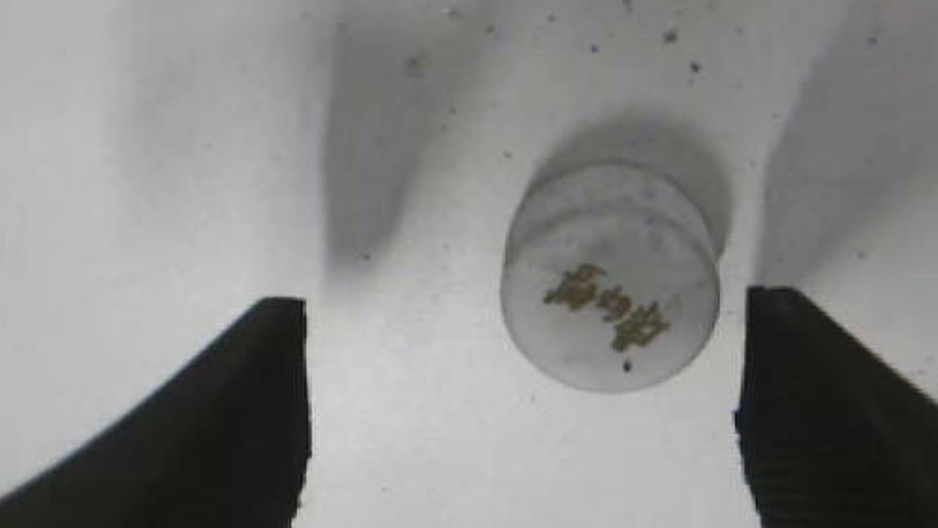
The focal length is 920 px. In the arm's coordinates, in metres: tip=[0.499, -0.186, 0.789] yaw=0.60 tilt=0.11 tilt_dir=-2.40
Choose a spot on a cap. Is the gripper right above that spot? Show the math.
Cap: pixel (608, 279)
Spot straight below the gripper: (527, 362)
Gap right in the image: about 0.010 m
Gap up in the image: about 0.015 m
Image right, in the arm's axes = (cos(yaw), sin(yaw)) = (cos(0.60), sin(0.60)) = (0.825, 0.565)
Image up, in the arm's axes = (-sin(yaw), cos(yaw)) = (-0.565, 0.825)
Move = gap right * image right + gap up * image up = 0.010 * (0.825, 0.565) + 0.015 * (-0.565, 0.825) = (0.000, 0.018) m
Goal = tip + move = (0.499, -0.186) + (0.000, 0.018) = (0.499, -0.168) m
Distance to move = sqrt(0.000^2 + 0.018^2) = 0.018 m
Lined up (within 0.02 m)? 0.018 < 0.02, so yes
